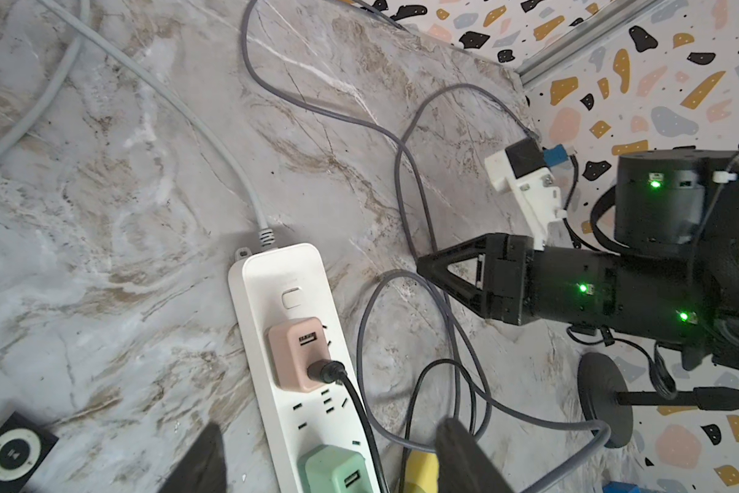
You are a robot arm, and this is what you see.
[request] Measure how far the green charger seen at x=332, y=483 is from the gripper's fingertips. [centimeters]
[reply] 19.3 centimetres
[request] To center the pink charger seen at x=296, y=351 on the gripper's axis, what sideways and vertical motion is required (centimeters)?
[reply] 2.1 centimetres to the left / 10.2 centimetres down
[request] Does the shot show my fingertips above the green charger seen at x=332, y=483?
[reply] yes
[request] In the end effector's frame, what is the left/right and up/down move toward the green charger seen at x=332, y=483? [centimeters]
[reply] 0.1 centimetres to the right / 16.9 centimetres down
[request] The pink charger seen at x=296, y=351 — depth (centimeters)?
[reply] 25.7 centimetres
